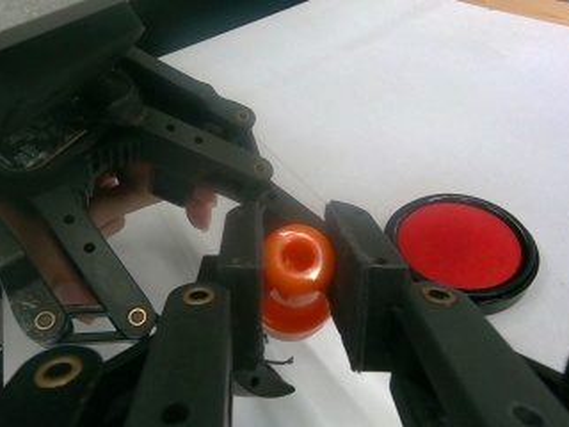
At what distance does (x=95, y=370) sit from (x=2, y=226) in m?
0.070

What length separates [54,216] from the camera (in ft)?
0.345

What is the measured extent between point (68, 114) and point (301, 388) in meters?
0.138

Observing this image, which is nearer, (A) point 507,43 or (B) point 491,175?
(B) point 491,175

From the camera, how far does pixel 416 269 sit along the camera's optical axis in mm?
186

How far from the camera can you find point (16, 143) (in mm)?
102

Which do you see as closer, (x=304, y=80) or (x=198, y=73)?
(x=304, y=80)

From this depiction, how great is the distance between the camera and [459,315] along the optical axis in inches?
2.57

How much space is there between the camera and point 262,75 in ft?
1.236

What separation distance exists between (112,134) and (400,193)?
0.174 meters

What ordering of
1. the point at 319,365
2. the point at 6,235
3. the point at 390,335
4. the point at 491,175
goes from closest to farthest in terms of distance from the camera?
the point at 390,335 < the point at 6,235 < the point at 319,365 < the point at 491,175

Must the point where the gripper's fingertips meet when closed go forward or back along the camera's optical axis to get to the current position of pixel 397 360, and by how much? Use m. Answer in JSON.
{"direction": "back", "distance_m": 0.038}

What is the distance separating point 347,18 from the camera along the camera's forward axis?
440mm

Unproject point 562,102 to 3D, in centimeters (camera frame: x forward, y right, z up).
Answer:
(28.2, 19.4, 7.8)

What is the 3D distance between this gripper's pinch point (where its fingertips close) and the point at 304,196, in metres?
0.140

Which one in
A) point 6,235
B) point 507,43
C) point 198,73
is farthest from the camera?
point 198,73

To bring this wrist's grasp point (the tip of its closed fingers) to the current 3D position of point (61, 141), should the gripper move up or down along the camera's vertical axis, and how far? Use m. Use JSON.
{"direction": "up", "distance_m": 0.029}

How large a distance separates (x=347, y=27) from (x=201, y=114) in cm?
34.4

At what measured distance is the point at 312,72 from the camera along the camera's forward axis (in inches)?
14.49

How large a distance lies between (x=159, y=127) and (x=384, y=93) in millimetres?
246

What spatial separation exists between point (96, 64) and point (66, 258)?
0.055 meters

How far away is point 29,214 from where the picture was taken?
106 millimetres

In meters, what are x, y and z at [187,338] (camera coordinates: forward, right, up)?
(0.056, -0.014, -0.019)

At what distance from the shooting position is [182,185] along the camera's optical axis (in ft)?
0.470

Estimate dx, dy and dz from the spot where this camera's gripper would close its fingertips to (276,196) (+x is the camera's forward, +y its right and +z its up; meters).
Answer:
(0.028, -0.005, 0.015)

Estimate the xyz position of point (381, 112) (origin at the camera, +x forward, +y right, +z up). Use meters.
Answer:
(0.304, 0.075, 0.078)

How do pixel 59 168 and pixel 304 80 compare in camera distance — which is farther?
pixel 304 80
